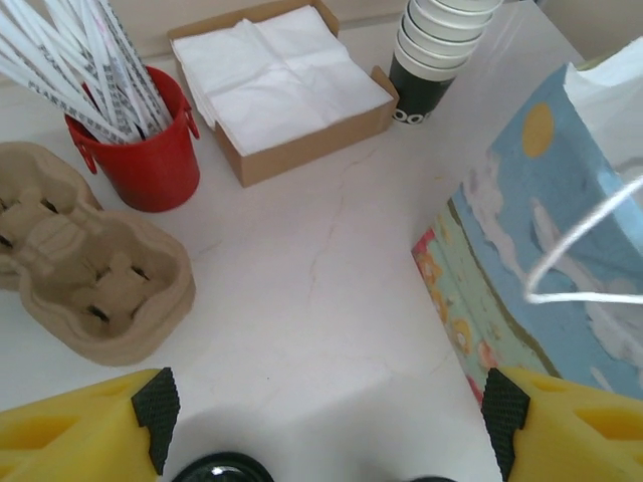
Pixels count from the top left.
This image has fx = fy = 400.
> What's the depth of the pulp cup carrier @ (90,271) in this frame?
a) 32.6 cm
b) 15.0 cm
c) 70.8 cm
a) 32.6 cm
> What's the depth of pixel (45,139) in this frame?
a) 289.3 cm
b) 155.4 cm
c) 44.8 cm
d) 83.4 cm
c) 44.8 cm
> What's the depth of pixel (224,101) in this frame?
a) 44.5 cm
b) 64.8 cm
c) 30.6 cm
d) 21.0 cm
a) 44.5 cm
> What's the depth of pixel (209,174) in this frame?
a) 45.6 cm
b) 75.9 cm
a) 45.6 cm
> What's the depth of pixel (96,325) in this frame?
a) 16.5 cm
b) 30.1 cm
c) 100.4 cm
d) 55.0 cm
b) 30.1 cm
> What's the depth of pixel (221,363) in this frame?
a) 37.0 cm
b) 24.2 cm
a) 37.0 cm
